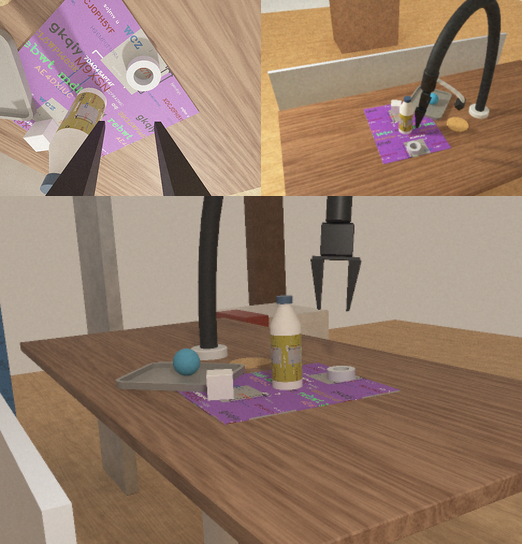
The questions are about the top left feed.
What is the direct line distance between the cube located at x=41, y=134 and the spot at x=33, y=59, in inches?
5.6 inches
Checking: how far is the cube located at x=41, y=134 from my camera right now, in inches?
12.8 inches
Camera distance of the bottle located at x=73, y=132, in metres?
0.221 metres
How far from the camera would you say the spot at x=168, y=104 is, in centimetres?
31.9 centimetres
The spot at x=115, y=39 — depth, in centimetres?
25.5 centimetres
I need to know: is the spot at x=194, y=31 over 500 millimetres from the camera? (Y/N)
N
